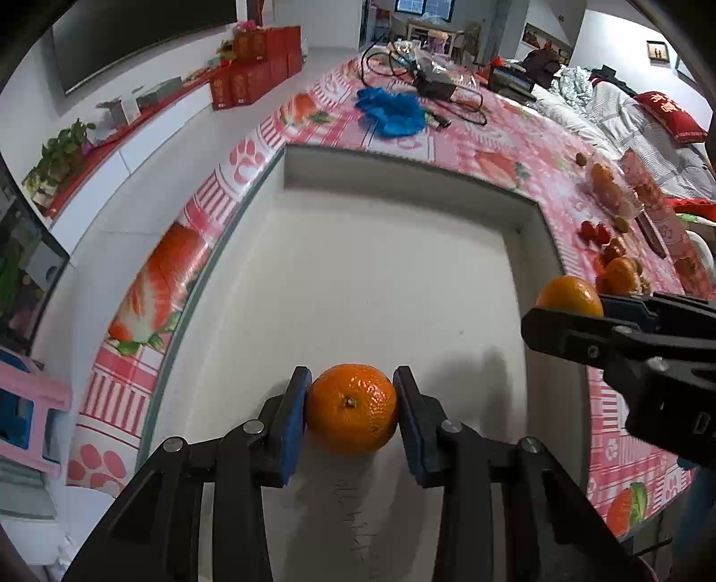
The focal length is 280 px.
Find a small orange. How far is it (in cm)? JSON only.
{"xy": [351, 403], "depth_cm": 9.1}
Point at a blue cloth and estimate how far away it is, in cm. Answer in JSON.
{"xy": [398, 116], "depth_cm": 27.4}
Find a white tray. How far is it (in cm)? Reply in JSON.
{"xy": [386, 263], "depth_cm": 17.1}
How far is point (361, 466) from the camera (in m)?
0.112
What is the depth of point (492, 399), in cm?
13.1
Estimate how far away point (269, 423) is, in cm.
8.0
